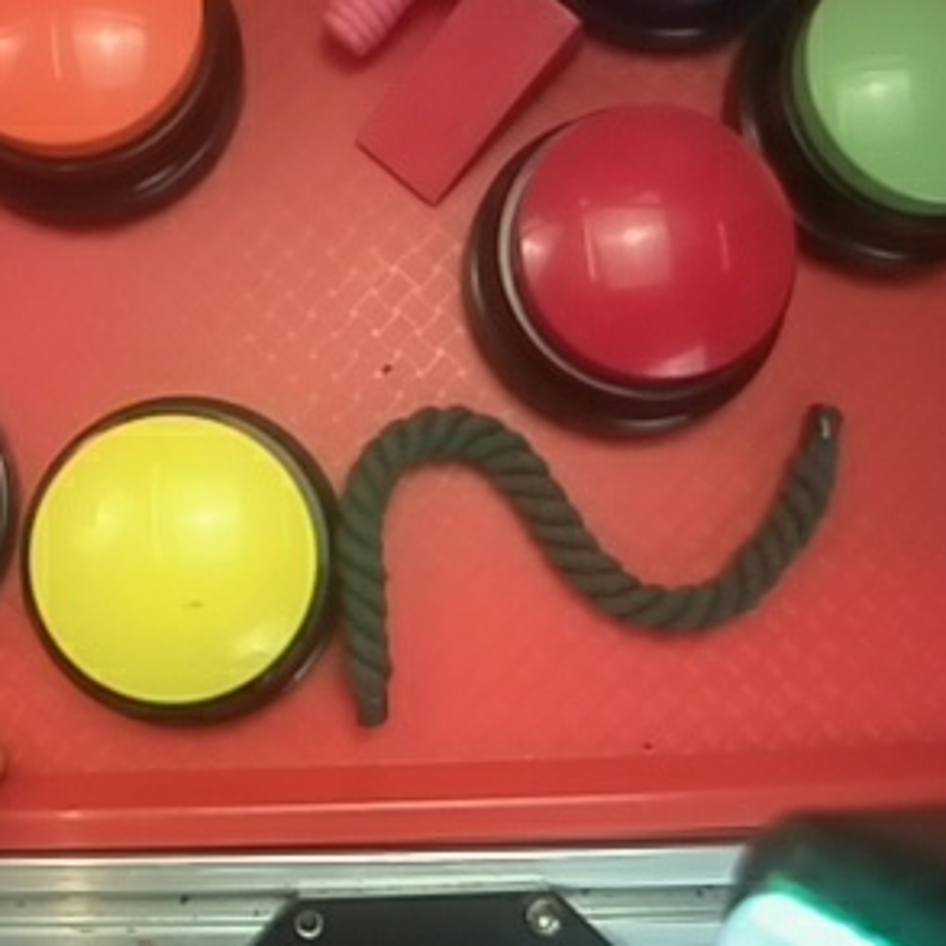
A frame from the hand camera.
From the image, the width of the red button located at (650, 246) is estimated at 7.5 cm.
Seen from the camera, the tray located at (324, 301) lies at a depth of 29.6 cm.
